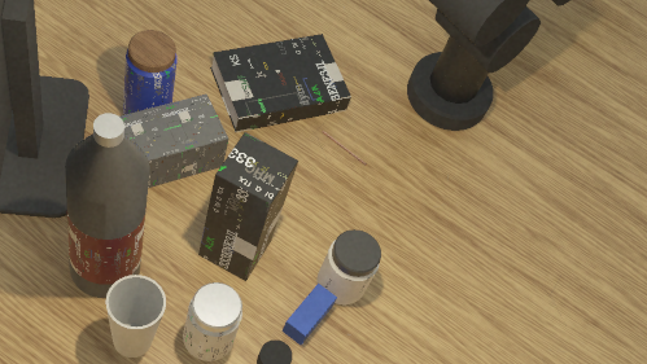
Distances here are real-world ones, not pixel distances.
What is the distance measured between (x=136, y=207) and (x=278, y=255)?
28.5 centimetres

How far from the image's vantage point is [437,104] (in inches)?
55.17

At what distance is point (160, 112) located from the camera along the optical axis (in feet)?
4.101

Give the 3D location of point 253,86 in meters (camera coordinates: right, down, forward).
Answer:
(-0.099, -0.135, 1.349)

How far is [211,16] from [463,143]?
42.2 centimetres

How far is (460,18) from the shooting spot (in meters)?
1.155

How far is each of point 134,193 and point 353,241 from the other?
30.7 cm

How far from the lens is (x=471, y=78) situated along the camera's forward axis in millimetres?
1359

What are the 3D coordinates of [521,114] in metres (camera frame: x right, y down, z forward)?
(0.302, -0.102, 1.471)

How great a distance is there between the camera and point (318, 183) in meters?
1.327

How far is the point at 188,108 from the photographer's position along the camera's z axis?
126.3cm

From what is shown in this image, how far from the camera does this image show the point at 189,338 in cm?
112.2

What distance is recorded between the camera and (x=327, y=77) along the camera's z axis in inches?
54.54

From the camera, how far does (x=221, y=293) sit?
1.094m

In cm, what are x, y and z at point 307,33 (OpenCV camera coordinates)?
(-2.4, -22.7, 146.8)

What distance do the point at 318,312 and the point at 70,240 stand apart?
316mm
